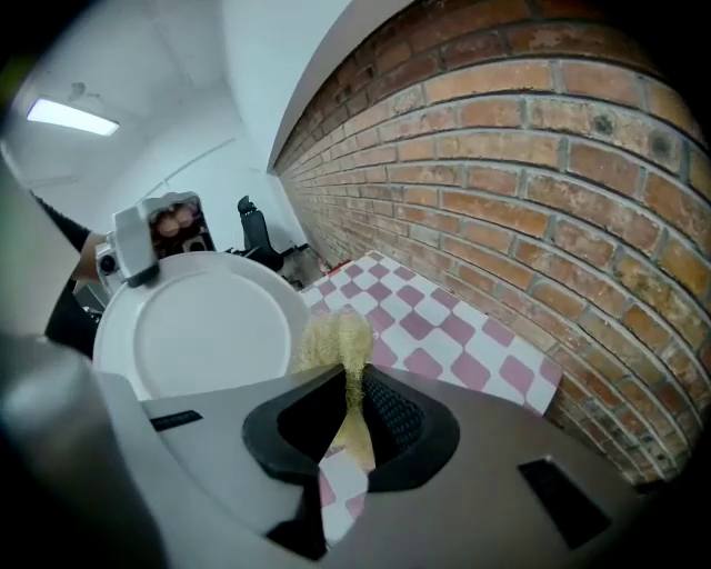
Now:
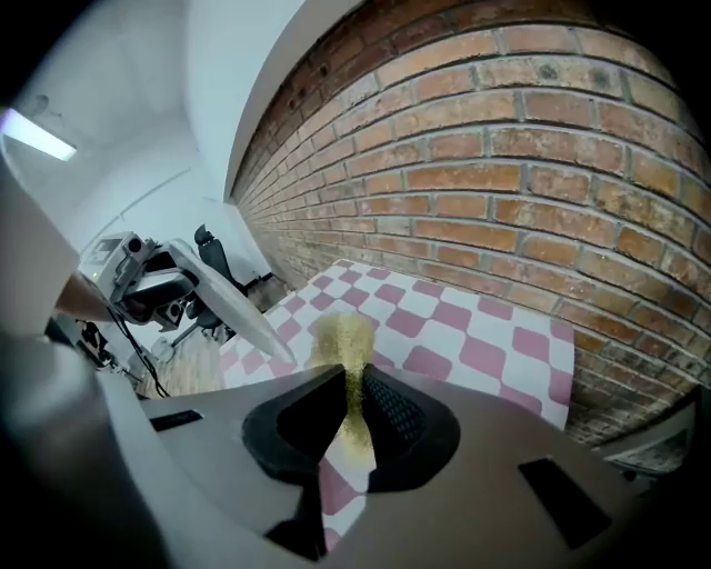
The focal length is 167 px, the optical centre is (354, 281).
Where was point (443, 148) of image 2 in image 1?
[479, 179]
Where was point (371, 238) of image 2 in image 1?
[403, 240]
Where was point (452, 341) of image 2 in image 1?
[450, 352]
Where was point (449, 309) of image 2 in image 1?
[457, 322]
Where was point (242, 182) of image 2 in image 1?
[286, 158]
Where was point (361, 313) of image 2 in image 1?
[381, 309]
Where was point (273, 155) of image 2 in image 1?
[318, 141]
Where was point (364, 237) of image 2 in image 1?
[397, 237]
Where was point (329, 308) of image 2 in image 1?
[355, 297]
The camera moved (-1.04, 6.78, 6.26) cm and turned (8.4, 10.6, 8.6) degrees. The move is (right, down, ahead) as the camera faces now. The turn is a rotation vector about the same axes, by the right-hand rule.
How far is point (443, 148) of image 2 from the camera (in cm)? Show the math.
Same point in image 1: (479, 179)
Lens distortion: too large to triangulate
Depth by eye ≈ 24.3 cm
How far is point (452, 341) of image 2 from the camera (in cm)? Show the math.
Same point in image 1: (450, 352)
Lens distortion: too large to triangulate
Depth by eye ≈ 29.9 cm
